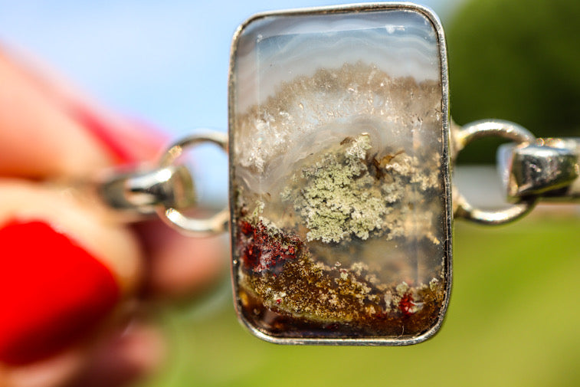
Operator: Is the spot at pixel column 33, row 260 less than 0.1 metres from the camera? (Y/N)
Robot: Y.
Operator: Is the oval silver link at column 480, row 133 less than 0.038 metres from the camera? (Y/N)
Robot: N.
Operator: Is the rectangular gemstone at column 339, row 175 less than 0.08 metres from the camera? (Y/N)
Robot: Y.
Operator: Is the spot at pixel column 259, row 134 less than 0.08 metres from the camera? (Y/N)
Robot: Y.
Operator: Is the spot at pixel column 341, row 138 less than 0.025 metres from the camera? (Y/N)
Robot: N.
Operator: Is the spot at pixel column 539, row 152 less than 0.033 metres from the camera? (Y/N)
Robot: N.
